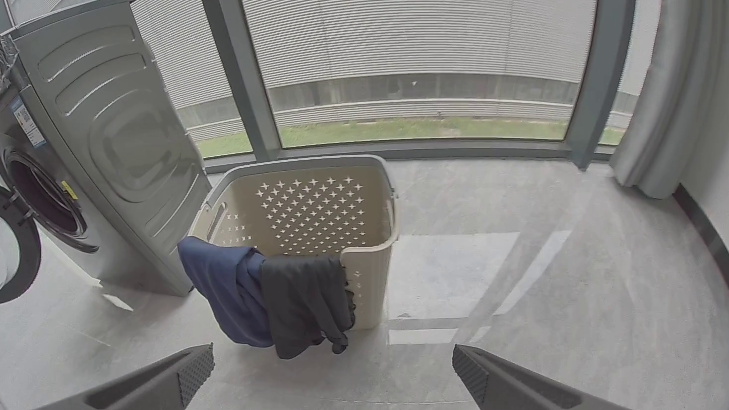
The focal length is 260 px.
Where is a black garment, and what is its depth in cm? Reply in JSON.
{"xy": [307, 299], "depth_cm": 41.0}
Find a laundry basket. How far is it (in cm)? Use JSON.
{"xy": [304, 206], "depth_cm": 64.7}
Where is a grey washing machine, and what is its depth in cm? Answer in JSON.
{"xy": [109, 201], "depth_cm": 48.7}
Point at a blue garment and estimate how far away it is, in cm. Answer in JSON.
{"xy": [224, 275], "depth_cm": 39.4}
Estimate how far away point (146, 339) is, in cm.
66.9
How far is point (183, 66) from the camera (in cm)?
93.6
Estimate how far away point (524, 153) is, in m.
0.995
